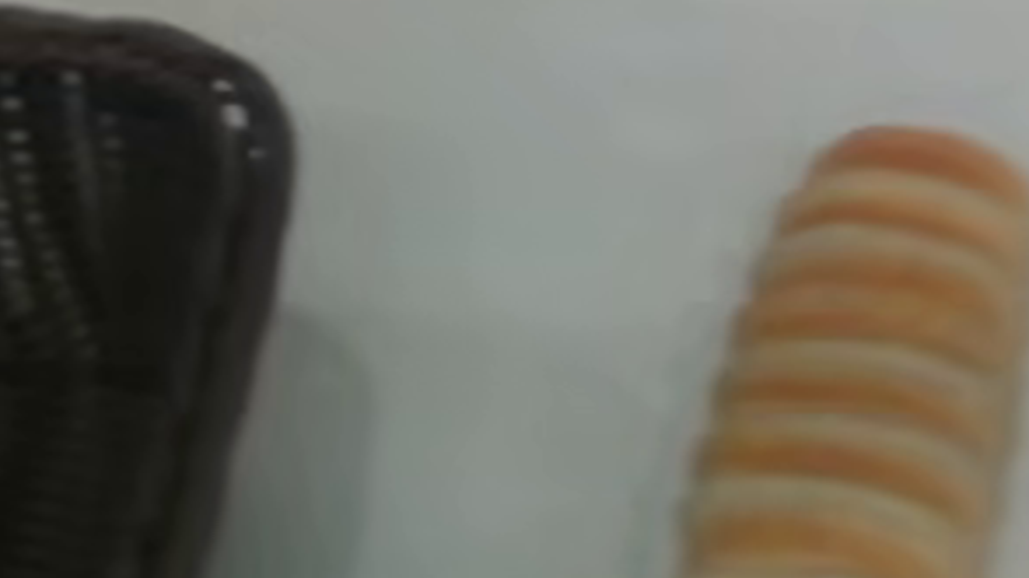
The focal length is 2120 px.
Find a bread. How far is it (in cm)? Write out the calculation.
Location: (852, 425)
Opposite edges: (712, 398), (1009, 464)
Apparent size = √((1009 − 712)² + (464 − 398)²) = 304 px
Physical size ≈ 6.3 cm
Depth = focal length × physical size / apparent size = 2120 × 6.3 / 304 = 43.9 cm
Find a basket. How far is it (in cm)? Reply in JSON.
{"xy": [243, 306], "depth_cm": 40.0}
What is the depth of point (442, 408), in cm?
50.2
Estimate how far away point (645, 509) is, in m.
0.482
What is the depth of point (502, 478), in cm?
49.1
